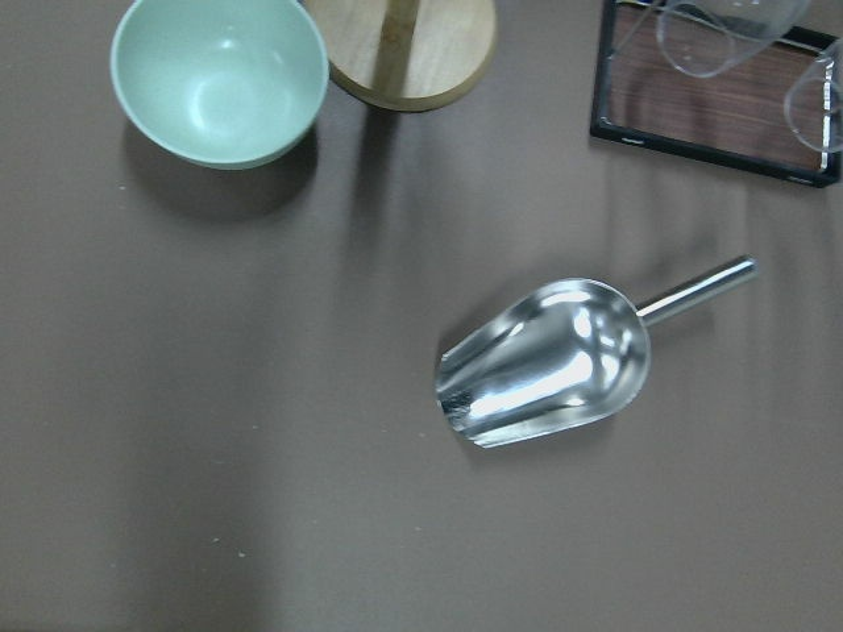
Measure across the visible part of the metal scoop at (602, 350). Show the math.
Physical size ≈ 9.2 cm
Edges: (579, 279), (622, 407)
Apparent size = sqrt((622 - 579)^2 + (407 - 279)^2) = 135 px
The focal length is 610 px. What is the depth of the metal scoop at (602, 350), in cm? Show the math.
Depth = focal length * physical size / apparent size = 610 * 9.2 / 135 = 41.6 cm
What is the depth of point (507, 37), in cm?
48.6
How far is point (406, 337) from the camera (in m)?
0.437
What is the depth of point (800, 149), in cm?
50.6
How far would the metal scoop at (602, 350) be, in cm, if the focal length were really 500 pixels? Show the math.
Depth = focal length * physical size / apparent size = 500 * 9.2 / 135 = 34.1 cm
